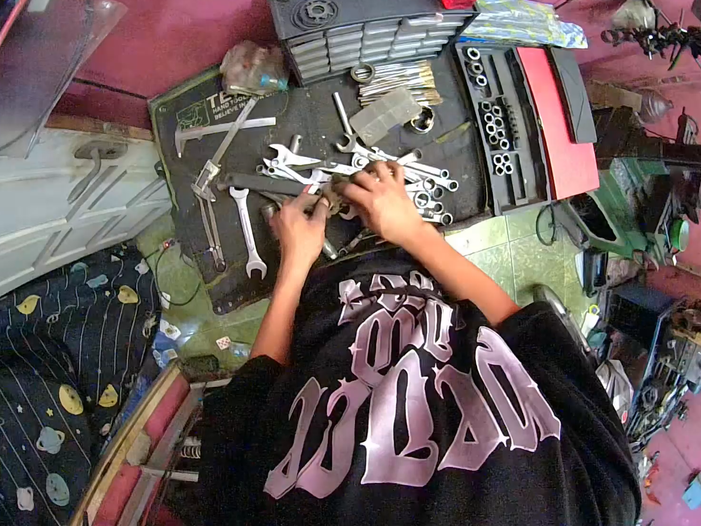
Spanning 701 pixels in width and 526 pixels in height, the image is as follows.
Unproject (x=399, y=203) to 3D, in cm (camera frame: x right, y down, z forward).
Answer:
(7.4, -9.1, 44.1)

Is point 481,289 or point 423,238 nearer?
point 481,289

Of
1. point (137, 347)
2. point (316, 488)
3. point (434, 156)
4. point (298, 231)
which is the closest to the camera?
point (316, 488)

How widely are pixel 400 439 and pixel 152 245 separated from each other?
1558 mm

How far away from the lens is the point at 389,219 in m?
0.440

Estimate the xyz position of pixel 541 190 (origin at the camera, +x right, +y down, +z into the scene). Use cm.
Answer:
(43.7, -17.0, 55.7)

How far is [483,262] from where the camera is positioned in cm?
140.2

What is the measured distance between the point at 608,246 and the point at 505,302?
148.3 cm

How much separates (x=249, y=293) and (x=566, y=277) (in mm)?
1723

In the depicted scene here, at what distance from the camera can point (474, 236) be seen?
4.493 ft

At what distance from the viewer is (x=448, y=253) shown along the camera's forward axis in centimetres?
43.3

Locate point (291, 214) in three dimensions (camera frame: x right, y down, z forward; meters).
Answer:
(-0.089, -0.073, 0.431)

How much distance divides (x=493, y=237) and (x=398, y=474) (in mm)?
1398

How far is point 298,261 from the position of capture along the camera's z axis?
1.404 ft

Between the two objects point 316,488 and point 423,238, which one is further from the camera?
point 423,238

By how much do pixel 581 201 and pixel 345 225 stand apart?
4.634 ft

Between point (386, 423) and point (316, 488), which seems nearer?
point (316, 488)

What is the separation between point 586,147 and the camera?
511 mm

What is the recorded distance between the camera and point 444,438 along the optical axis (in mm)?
186

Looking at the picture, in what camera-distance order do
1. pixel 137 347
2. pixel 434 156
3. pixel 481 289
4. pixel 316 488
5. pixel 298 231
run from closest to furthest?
1. pixel 316 488
2. pixel 481 289
3. pixel 298 231
4. pixel 434 156
5. pixel 137 347

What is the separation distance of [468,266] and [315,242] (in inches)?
9.14

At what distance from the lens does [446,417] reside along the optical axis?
209mm

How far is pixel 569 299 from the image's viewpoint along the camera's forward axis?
1.466 metres
